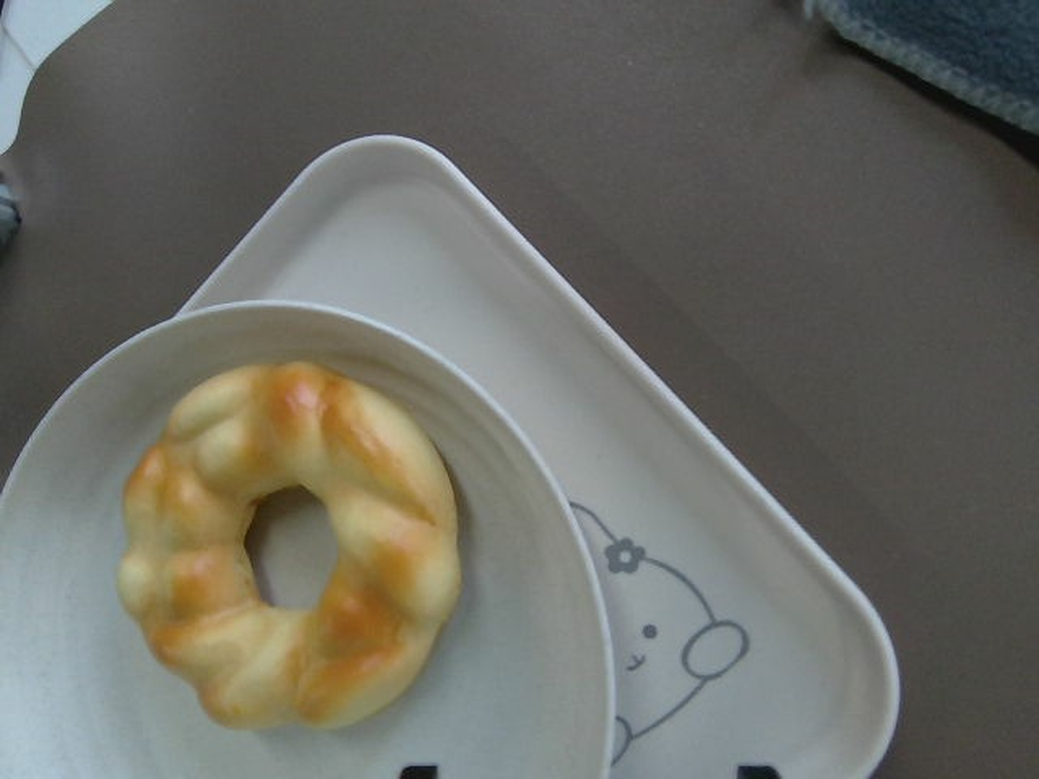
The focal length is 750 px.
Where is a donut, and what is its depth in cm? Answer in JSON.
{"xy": [257, 430], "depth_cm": 19.9}
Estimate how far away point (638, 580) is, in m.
0.194
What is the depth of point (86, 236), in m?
0.259
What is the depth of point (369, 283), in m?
0.221
